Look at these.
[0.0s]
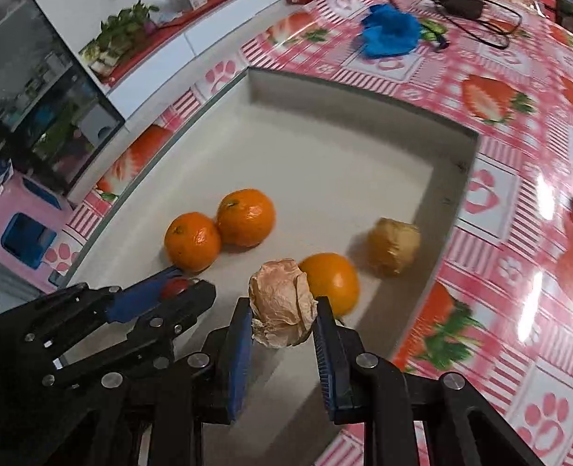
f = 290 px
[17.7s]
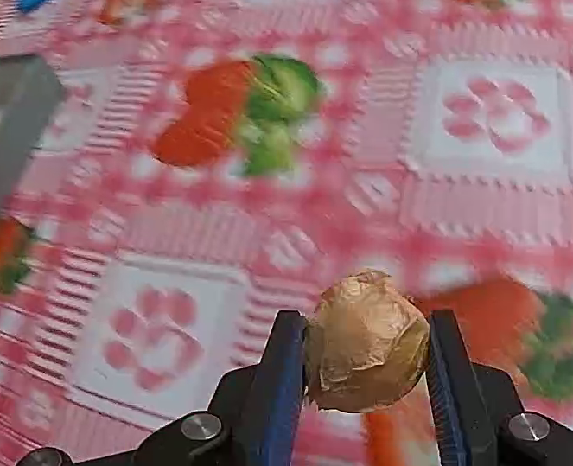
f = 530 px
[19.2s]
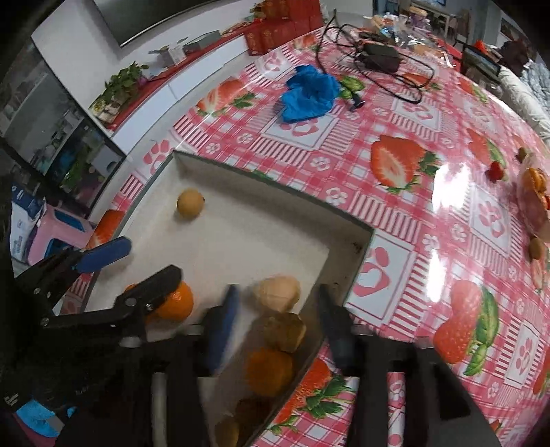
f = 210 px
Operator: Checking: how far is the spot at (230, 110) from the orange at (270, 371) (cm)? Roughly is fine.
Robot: 29
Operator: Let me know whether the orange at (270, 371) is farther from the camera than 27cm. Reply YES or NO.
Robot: NO
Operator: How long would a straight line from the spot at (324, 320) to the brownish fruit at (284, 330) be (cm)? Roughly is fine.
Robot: 4
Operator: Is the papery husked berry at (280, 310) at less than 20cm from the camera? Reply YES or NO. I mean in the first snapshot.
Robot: YES
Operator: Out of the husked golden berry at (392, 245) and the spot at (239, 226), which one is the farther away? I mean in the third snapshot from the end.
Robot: spot at (239, 226)
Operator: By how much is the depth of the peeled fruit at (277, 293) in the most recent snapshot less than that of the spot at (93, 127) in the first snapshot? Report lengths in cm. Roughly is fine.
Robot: 99
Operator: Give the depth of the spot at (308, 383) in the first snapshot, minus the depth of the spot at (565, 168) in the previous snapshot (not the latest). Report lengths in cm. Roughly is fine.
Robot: -5
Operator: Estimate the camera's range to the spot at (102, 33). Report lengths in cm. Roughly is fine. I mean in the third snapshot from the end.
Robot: 101
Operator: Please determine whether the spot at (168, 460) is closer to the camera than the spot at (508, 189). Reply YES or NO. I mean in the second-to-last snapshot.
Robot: YES
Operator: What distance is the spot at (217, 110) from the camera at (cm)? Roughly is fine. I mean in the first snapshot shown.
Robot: 23
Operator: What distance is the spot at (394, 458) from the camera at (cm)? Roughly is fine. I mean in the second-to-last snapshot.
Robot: 16
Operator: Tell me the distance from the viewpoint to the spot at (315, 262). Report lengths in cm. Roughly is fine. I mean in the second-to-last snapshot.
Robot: 21
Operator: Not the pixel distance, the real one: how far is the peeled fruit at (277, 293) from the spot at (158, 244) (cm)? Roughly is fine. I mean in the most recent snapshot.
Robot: 14
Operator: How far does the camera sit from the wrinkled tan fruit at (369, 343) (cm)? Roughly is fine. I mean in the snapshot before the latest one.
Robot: 10
